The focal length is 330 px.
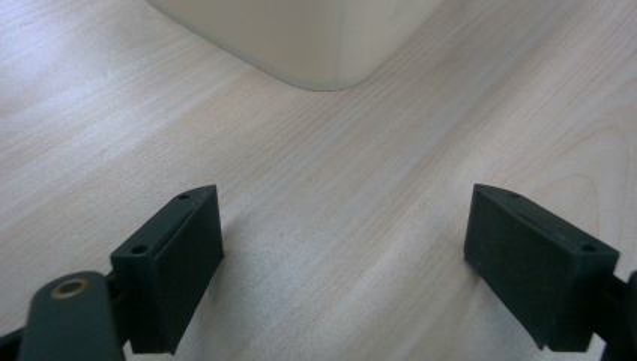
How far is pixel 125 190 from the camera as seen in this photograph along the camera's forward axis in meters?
0.112

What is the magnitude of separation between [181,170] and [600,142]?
15.8cm

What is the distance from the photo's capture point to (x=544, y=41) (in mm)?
153

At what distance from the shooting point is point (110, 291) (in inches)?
2.36

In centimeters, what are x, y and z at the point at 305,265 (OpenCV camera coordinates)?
(-0.3, 2.6, 10.0)

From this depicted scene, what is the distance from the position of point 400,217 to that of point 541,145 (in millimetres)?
65

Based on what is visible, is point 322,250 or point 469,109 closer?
point 322,250

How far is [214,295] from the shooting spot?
95mm

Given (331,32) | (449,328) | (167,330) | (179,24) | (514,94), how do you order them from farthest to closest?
1. (179,24)
2. (514,94)
3. (331,32)
4. (449,328)
5. (167,330)

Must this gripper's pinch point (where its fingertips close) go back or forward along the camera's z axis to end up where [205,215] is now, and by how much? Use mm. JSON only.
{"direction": "back", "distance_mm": 34}

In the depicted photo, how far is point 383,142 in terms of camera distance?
123 mm

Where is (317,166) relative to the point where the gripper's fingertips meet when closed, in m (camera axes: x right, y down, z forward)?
(-0.010, -0.012, 0.005)

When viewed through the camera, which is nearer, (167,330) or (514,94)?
(167,330)

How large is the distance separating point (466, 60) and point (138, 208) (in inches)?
5.79

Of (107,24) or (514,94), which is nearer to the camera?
(514,94)

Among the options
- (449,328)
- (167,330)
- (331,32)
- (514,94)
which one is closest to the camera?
(167,330)

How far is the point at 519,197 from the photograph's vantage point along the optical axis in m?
0.078

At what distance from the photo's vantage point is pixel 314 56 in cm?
12.0

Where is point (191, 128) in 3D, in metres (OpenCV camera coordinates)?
(-0.049, -0.020, 0.126)

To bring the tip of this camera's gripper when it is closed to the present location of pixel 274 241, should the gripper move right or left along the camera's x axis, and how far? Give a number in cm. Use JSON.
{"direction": "left", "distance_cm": 2.4}

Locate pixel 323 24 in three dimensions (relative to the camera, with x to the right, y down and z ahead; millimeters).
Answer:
(2, -52, 109)

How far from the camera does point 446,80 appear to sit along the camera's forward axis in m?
0.139

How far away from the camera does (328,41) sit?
4.51 inches

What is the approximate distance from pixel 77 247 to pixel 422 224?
11.1 centimetres

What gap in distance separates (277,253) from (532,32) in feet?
0.526

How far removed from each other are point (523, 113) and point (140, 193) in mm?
149

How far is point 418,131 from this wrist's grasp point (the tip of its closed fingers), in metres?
0.040
